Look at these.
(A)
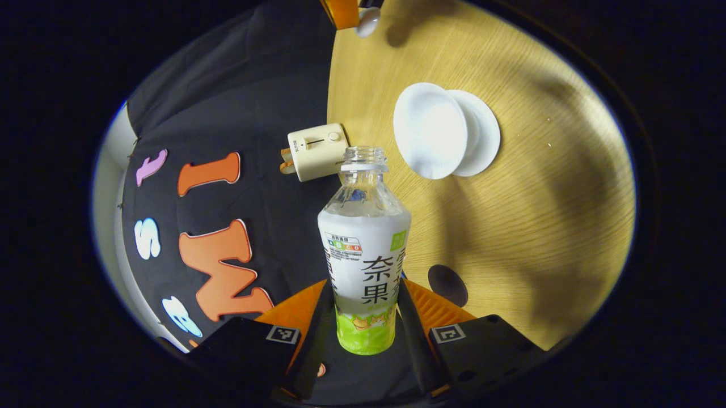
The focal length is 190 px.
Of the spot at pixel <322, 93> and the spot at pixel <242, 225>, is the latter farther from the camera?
nope

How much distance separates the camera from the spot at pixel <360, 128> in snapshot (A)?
about 421mm

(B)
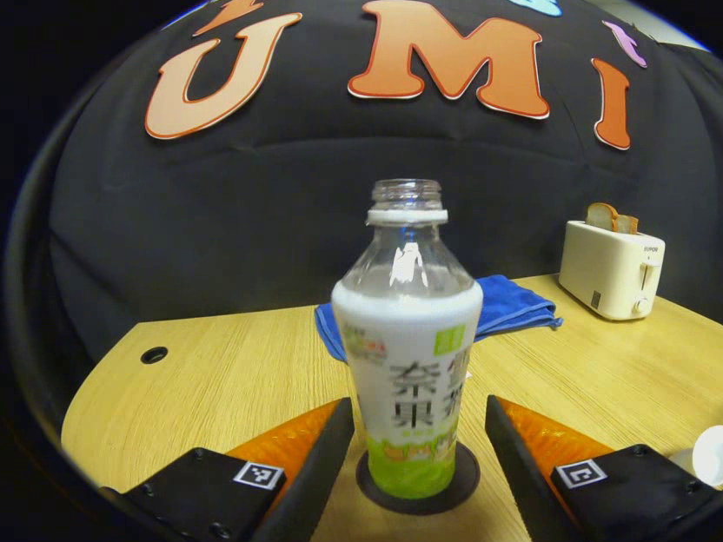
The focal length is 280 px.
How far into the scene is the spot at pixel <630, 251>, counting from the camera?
about 309mm

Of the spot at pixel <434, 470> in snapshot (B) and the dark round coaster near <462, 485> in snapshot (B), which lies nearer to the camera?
the spot at pixel <434, 470> in snapshot (B)

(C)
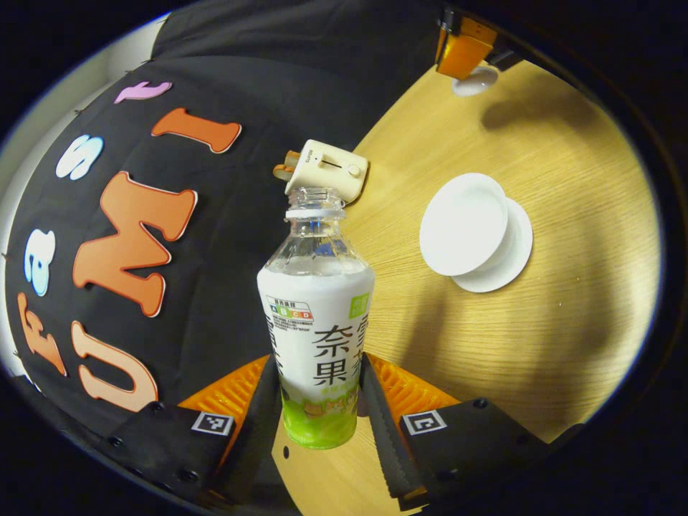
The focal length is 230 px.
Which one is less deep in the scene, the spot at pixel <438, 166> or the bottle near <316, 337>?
the bottle near <316, 337>

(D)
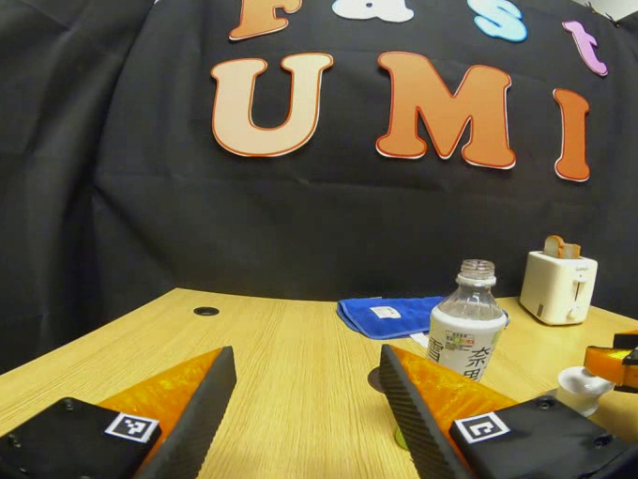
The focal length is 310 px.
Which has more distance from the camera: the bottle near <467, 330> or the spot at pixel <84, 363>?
the spot at pixel <84, 363>

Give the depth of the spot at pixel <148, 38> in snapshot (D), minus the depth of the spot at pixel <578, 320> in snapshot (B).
181mm

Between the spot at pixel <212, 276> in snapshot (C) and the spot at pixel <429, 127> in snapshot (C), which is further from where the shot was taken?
the spot at pixel <212, 276> in snapshot (C)

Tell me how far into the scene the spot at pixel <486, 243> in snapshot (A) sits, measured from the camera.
about 196mm

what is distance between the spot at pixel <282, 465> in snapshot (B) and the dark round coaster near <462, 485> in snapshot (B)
about 160mm

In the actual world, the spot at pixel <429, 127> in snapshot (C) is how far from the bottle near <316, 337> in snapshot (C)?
about 420mm

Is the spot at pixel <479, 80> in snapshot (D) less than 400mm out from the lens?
nope

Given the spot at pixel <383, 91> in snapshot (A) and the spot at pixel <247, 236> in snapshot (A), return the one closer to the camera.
the spot at pixel <383, 91> in snapshot (A)

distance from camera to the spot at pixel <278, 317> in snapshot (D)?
about 614mm

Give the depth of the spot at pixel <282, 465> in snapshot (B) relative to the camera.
about 81mm

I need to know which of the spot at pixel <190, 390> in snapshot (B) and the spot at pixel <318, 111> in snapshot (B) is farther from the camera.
the spot at pixel <318, 111> in snapshot (B)

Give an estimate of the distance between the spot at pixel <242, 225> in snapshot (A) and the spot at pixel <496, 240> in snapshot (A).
about 695mm

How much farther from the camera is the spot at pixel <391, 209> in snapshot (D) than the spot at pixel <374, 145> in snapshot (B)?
258mm

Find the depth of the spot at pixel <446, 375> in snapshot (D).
about 115mm

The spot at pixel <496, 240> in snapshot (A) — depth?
about 180mm

